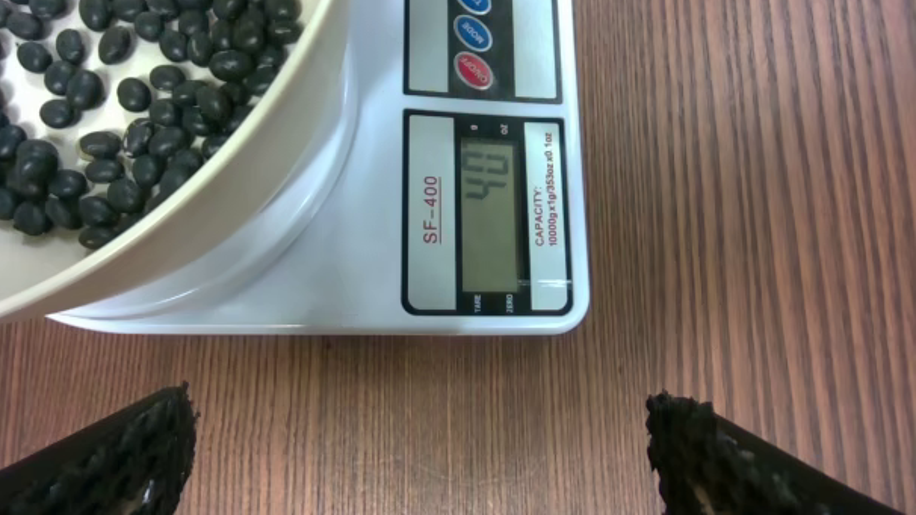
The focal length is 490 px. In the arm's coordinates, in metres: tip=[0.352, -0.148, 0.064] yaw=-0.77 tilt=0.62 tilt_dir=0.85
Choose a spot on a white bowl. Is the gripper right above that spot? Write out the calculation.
White bowl: at (20, 275)
Where the gripper would land: (437, 376)
Gap right in the image ≈ -0.110 m
Gap up in the image ≈ 0.029 m
Image right, in the arm's axes = (cos(yaw), sin(yaw)) = (cos(-0.77), sin(-0.77)) = (0.718, -0.696)
Image up, in the arm's axes = (-sin(yaw), cos(yaw)) = (0.696, 0.718)
Move = gap right × image right + gap up × image up = -0.110 × (0.718, -0.696) + 0.029 × (0.696, 0.718) = (-0.059, 0.097) m
Goal = tip + move = (0.352, -0.148) + (-0.059, 0.097) = (0.293, -0.051) m
Distance to move = √((-0.059)² + 0.097²) = 0.114 m
Lined up (within 0.02 m)? 0.114 ≥ 0.02, so no
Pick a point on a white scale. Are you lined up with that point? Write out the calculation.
White scale: at (417, 237)
Where the gripper would land: (437, 376)
Gap right in the image ≈ -0.007 m
Gap up in the image ≈ 0.045 m
Image right, in the arm's axes = (cos(yaw), sin(yaw)) = (cos(-0.77), sin(-0.77)) = (0.718, -0.696)
Image up, in the arm's axes = (-sin(yaw), cos(yaw)) = (0.696, 0.718)
Move = gap right × image right + gap up × image up = -0.007 × (0.718, -0.696) + 0.045 × (0.696, 0.718) = (0.026, 0.037) m
Goal = tip + move = (0.352, -0.148) + (0.026, 0.037) = (0.378, -0.111) m
Distance to move = √(0.026² + 0.037²) = 0.045 m
Lined up (within 0.02 m)? 0.045 ≥ 0.02, so no
